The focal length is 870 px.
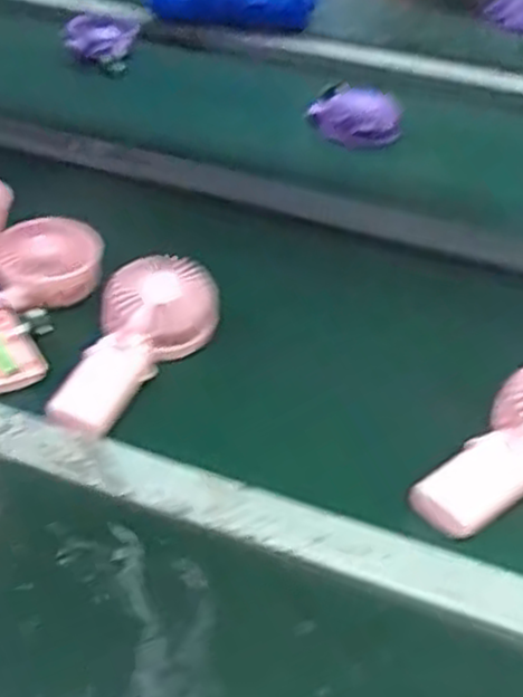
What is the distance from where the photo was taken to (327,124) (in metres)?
1.090

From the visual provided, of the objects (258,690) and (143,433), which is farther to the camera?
(143,433)

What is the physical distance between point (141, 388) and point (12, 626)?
0.710 feet

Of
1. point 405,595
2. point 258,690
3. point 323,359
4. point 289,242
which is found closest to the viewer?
point 258,690

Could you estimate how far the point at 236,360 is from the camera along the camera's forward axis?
2.355 ft

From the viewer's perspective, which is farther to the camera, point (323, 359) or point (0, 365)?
point (323, 359)

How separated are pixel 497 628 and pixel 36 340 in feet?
1.271

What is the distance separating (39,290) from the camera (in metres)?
0.719

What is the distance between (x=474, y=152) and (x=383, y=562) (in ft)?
2.315

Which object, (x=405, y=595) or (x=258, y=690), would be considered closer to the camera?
(x=258, y=690)

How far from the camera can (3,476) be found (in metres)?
0.588

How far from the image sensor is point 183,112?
1157 mm

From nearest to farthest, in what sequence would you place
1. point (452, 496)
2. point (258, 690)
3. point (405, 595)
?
point (258, 690) → point (405, 595) → point (452, 496)

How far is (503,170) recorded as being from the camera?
1136 millimetres

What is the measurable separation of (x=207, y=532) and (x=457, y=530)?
0.170 meters

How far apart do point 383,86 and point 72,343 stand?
63.9 centimetres

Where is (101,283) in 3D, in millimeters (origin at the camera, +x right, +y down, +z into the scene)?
(-139, -56, 734)

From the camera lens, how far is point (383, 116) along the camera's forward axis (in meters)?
1.073

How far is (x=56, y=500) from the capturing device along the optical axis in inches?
22.63

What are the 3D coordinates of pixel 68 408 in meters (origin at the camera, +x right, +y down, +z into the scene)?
(-0.143, 0.044, 0.628)

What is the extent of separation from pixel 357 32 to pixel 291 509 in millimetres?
954

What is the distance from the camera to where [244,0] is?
129.1 centimetres

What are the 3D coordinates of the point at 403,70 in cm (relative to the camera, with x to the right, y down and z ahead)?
(17.9, -36.0, 117.1)
